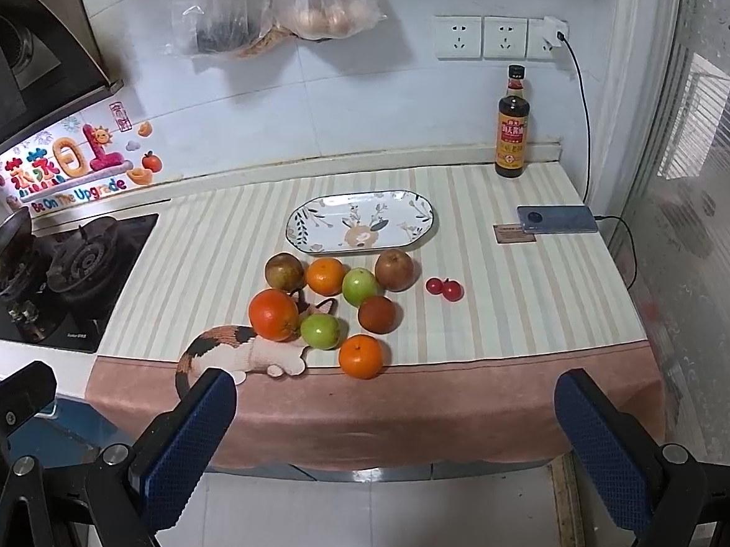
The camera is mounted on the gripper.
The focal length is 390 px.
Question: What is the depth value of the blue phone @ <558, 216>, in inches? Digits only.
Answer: 27.6

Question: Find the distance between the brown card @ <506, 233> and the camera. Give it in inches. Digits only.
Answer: 27.1

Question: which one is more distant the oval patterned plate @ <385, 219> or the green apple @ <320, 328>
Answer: oval patterned plate

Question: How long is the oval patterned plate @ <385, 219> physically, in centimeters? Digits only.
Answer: 28.1

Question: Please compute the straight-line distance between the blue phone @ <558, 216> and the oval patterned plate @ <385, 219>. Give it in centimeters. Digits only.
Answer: 33.7

